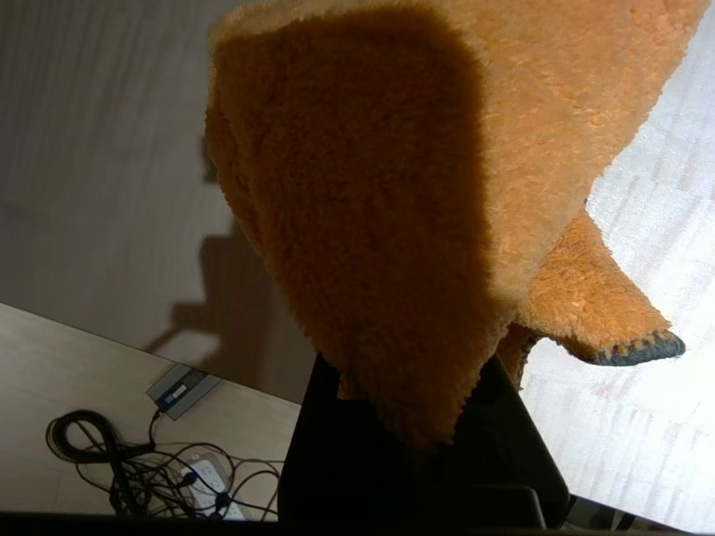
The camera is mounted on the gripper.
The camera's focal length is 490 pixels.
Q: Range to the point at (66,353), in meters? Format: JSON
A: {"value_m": 1.121}
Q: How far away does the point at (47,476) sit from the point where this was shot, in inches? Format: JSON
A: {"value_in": 48.4}
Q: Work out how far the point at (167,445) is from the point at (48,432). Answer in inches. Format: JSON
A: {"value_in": 12.5}
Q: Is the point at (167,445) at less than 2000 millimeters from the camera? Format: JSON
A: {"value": true}
